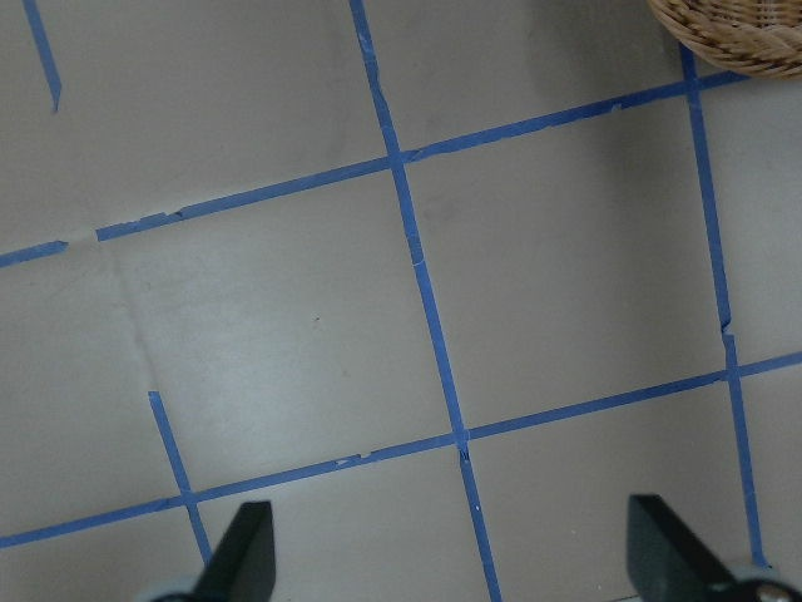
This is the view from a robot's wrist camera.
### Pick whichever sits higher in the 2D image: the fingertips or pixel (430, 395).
pixel (430, 395)

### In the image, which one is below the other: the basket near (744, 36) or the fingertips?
the fingertips

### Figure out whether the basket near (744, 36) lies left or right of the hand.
right

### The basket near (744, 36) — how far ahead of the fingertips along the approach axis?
about 27.7 centimeters

